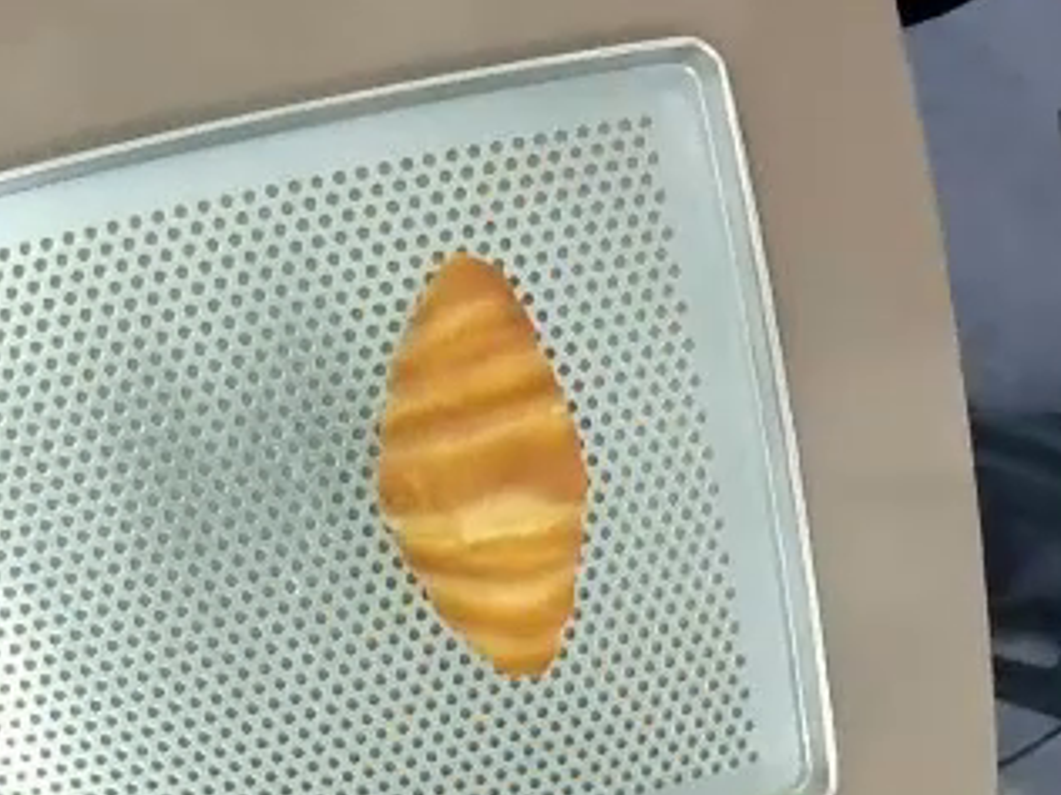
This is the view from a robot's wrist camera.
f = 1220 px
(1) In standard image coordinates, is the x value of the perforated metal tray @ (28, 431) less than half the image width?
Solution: Yes.
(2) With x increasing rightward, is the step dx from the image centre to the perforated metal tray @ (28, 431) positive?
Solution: No.
